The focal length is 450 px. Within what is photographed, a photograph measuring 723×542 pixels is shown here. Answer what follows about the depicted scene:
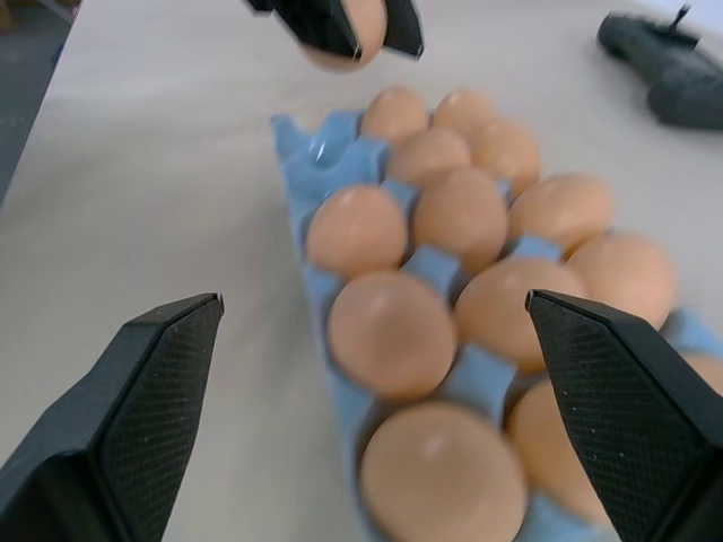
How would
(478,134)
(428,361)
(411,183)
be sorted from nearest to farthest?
1. (428,361)
2. (411,183)
3. (478,134)

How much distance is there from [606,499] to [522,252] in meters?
0.12

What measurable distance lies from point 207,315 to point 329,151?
18.7 cm

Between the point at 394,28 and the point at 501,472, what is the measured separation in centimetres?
19.2

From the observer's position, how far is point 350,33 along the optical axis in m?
0.18

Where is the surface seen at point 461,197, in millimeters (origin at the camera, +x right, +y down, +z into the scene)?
(43, -29, 184)

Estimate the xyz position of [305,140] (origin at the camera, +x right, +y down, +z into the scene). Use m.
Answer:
(-0.030, -0.075, 0.261)

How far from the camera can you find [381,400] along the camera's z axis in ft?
0.45

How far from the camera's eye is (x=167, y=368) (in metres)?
0.07

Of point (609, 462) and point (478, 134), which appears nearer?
point (609, 462)

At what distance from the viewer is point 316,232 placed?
0.573 feet

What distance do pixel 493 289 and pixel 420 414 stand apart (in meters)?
0.06

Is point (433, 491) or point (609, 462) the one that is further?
point (433, 491)

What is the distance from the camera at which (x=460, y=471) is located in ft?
0.37

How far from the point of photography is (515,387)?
0.14 metres

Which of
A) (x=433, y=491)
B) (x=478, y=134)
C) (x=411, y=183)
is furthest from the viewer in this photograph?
(x=478, y=134)

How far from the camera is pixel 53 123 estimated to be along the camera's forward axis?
0.974 feet

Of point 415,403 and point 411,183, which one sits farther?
point 411,183

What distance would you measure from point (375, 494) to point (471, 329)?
0.07 meters

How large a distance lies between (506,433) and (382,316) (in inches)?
2.04

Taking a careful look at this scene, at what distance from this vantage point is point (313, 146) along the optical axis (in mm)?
262

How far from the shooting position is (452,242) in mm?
181

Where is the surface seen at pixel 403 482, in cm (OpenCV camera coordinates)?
(1.2, 5.5, 11.4)
